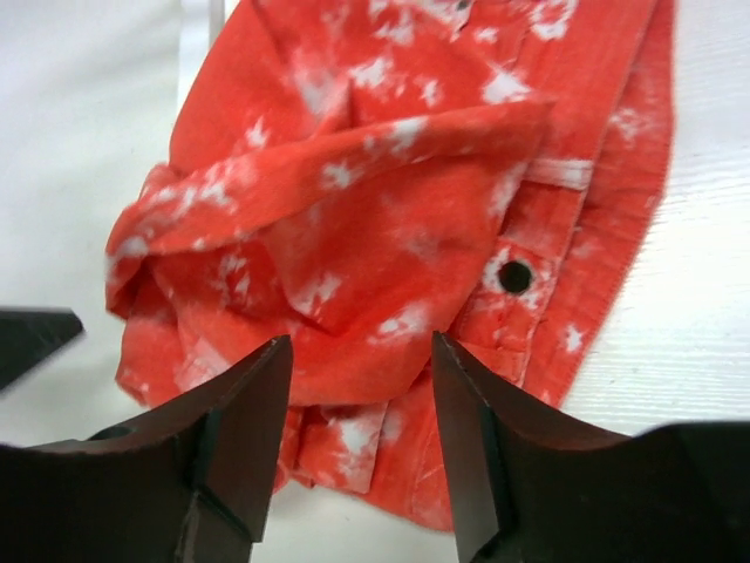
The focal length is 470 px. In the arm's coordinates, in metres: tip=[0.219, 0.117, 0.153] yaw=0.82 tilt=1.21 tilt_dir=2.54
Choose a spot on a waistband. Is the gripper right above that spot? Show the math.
Waistband: at (557, 223)
Spot straight below the gripper: (459, 382)
Offset right in the image ≈ 0.063 m
Offset up in the image ≈ 0.074 m
Image right, in the arm's axes = (cos(yaw), sin(yaw)) = (cos(0.82), sin(0.82)) = (0.682, 0.731)
Image up, in the arm's axes = (-sin(yaw), cos(yaw)) = (-0.731, 0.682)
Move = offset right × image right + offset up × image up = 0.063 × (0.682, 0.731) + 0.074 × (-0.731, 0.682) = (-0.011, 0.097) m
Goal = tip + move = (0.219, 0.117) + (-0.011, 0.097) = (0.208, 0.214) m
Distance to move = √((-0.011)² + 0.097²) = 0.098 m
Lined up (within 0.02 m)? 0.098 ≥ 0.02, so no
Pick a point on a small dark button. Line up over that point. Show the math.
Small dark button: at (513, 278)
Spot straight below the gripper: (459, 382)
Offset right in the image ≈ 0.038 m
Offset up in the image ≈ 0.050 m
Image right, in the arm's axes = (cos(yaw), sin(yaw)) = (cos(0.82), sin(0.82)) = (0.682, 0.731)
Image up, in the arm's axes = (-sin(yaw), cos(yaw)) = (-0.731, 0.682)
Move = offset right × image right + offset up × image up = 0.038 × (0.682, 0.731) + 0.050 × (-0.731, 0.682) = (-0.011, 0.062) m
Goal = tip + move = (0.219, 0.117) + (-0.011, 0.062) = (0.208, 0.179) m
Distance to move = √((-0.011)² + 0.062²) = 0.063 m
Lined up to begin with (within 0.02 m)? 0.063 ≥ 0.02, so no
